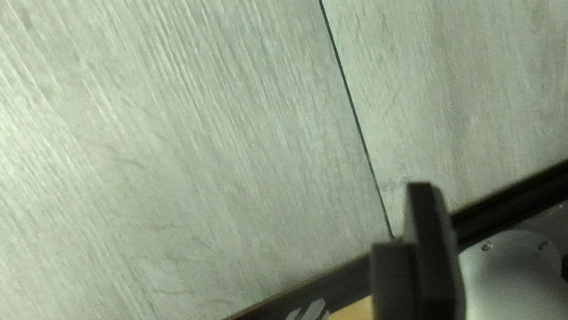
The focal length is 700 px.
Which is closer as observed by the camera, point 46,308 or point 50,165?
point 50,165

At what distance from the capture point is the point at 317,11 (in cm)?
42.1

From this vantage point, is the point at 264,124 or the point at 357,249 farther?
the point at 357,249

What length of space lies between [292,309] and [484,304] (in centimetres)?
14.6

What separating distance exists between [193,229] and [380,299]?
0.357 meters

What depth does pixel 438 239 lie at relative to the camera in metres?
0.124

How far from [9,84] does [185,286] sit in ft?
0.582

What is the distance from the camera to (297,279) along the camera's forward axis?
0.515 meters

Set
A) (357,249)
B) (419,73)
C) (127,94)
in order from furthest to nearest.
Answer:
(357,249) → (419,73) → (127,94)

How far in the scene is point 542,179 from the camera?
532 mm

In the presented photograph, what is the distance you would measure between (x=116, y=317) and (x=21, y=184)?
0.119 meters

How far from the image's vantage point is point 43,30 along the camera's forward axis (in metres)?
0.387

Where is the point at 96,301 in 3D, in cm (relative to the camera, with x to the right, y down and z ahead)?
(-12.4, 9.5, 47.7)

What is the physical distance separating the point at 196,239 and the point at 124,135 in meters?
0.090

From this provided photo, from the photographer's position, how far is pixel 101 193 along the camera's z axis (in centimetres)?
44.1

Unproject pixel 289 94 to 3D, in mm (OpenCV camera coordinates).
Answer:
(4, -41, 442)

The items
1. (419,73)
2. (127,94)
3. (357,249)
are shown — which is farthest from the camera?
(357,249)

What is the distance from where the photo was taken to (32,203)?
0.433m

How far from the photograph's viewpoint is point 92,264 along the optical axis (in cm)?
46.3

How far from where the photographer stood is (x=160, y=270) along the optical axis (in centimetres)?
47.9

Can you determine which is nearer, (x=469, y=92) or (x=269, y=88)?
(x=269, y=88)

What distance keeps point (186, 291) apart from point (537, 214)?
0.272 meters

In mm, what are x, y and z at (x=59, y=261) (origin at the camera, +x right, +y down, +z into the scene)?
(-140, 64, 455)
